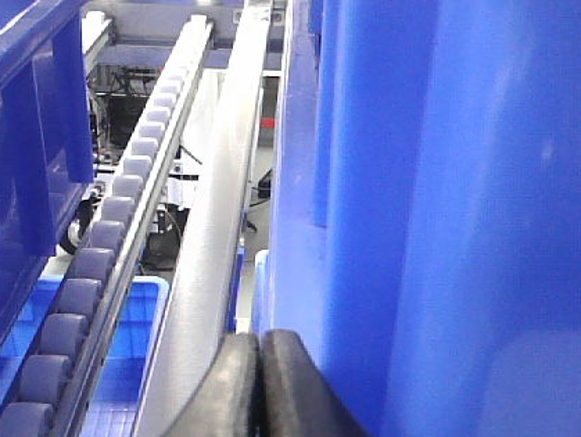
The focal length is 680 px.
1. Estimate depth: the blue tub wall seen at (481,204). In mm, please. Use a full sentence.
From the viewpoint of this photo, the blue tub wall seen at (481,204) is 93 millimetres away.
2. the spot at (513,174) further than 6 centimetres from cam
Yes
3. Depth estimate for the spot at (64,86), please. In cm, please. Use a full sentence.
The camera is separated from the spot at (64,86) by 46.6 centimetres.
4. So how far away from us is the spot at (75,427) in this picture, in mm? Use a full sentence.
The spot at (75,427) has a depth from the camera of 400 millimetres.
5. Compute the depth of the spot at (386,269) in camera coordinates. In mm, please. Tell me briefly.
The spot at (386,269) is at a depth of 123 millimetres.
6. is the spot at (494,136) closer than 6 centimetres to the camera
No
